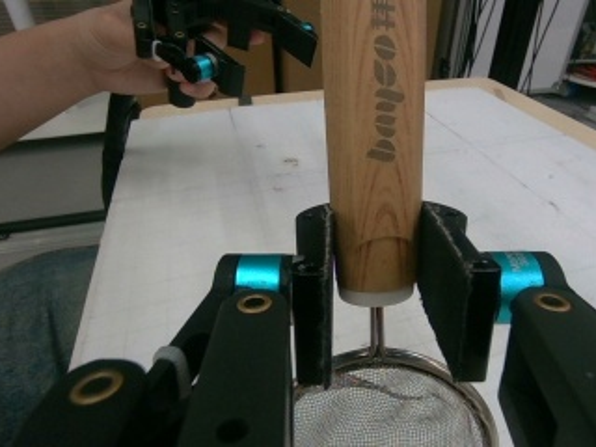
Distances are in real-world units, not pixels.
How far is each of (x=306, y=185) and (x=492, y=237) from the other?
0.172 metres

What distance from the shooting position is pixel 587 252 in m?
0.288

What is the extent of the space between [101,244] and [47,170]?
2.098m

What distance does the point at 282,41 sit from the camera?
31.4 cm

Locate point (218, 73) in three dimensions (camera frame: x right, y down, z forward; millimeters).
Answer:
(-49, -94, 259)

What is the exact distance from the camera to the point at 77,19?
33.3cm

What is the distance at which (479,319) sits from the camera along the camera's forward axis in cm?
6.8

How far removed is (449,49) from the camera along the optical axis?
203.6 cm

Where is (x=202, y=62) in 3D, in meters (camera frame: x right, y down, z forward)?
(-0.057, -0.098, 0.251)

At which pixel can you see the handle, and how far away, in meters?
(377, 140), 0.083 meters

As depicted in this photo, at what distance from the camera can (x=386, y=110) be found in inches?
3.22

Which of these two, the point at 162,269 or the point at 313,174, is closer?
the point at 162,269

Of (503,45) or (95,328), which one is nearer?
(95,328)

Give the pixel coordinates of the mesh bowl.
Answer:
(388, 410)

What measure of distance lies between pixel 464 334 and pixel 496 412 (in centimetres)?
16.2

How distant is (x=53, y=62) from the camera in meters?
0.346

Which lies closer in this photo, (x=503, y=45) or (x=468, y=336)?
(x=468, y=336)

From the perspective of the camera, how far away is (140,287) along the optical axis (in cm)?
28.3

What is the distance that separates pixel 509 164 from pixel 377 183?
383mm
